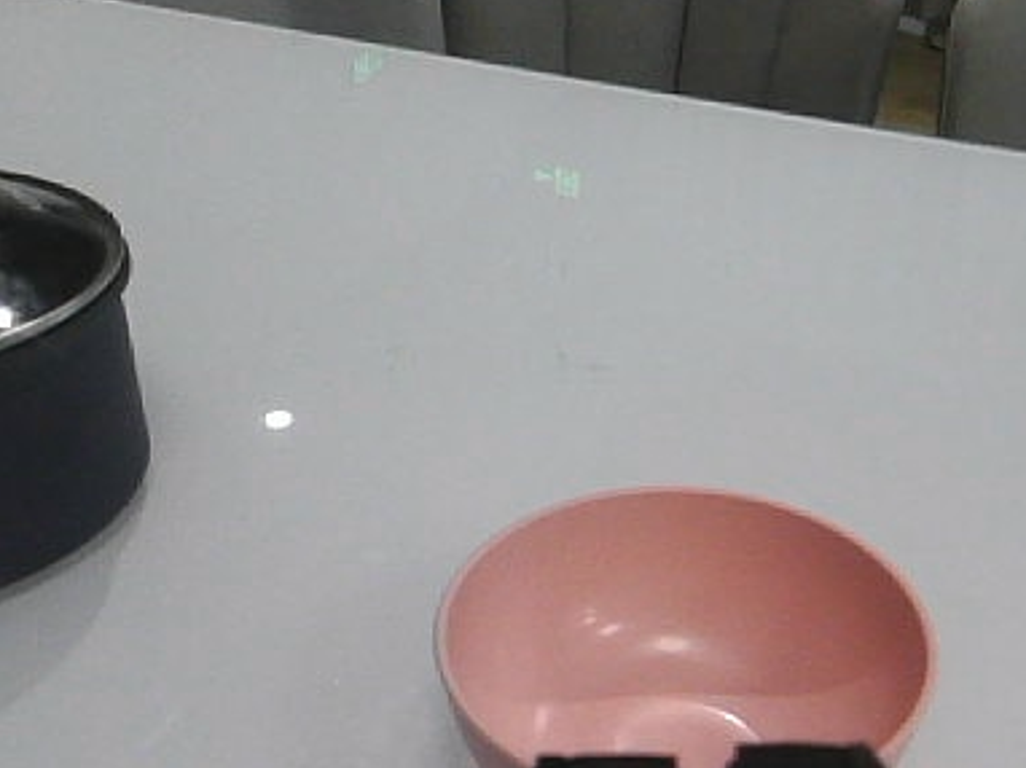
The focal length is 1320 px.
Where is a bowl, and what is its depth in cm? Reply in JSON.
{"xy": [691, 627], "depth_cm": 41.8}
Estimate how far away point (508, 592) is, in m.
0.397
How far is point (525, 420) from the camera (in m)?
0.550
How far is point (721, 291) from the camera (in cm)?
66.5
